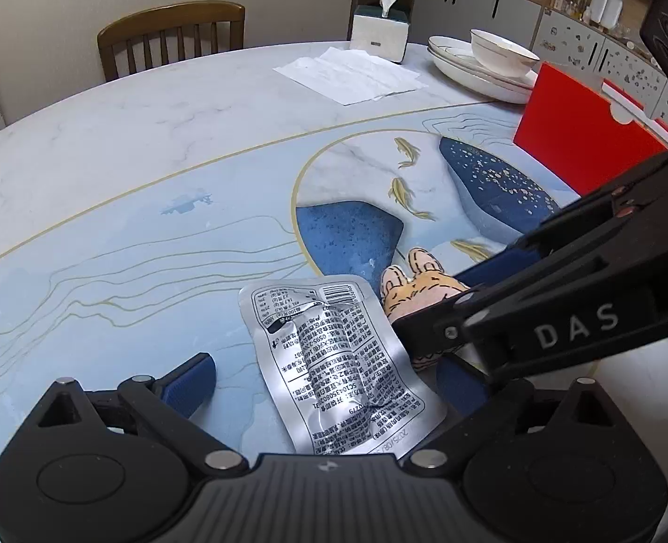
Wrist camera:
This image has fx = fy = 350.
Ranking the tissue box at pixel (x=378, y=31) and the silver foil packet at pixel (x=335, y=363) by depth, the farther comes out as the tissue box.
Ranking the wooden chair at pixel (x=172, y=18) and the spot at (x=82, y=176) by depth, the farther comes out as the wooden chair at pixel (x=172, y=18).
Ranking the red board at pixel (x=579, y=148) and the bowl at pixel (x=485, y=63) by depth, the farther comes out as the bowl.
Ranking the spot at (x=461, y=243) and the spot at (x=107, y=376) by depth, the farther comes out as the spot at (x=461, y=243).
